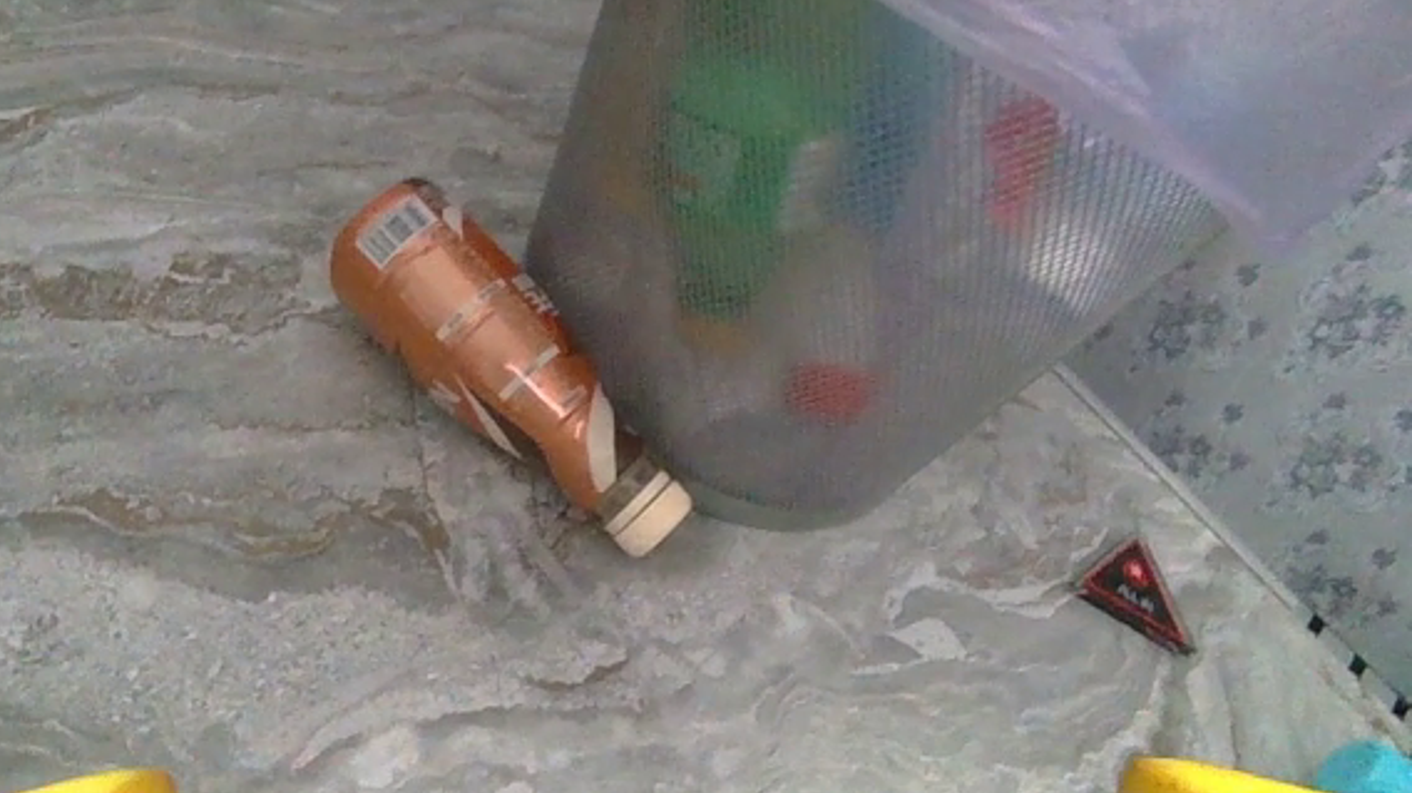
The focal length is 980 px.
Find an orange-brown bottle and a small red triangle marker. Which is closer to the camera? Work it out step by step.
Orange-brown bottle: pixel (490, 356), depth ~ 35.0 cm
Small red triangle marker: pixel (1132, 590), depth ~ 47.2 cm
Comparison: 35.0 < 47.2
Closer to the camera: orange-brown bottle
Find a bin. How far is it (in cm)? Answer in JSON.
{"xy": [866, 229], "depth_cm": 30.1}
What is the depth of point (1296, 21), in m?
0.206
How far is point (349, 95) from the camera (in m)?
0.478
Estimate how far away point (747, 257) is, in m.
0.327
